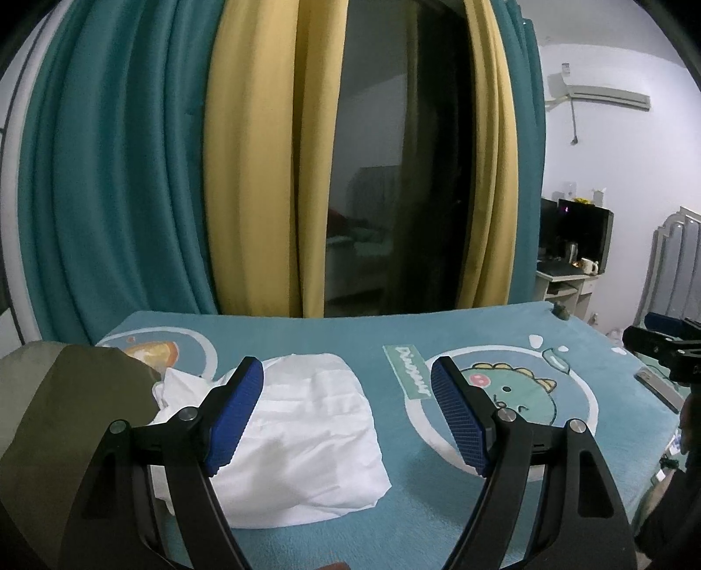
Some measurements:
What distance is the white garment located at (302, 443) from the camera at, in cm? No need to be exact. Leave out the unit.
22
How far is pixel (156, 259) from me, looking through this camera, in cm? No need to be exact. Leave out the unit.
47
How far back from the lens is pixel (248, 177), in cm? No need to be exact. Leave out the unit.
48
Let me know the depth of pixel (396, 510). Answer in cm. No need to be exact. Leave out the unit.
19
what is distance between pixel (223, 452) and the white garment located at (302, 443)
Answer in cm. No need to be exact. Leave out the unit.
18
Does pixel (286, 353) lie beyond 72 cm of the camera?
No
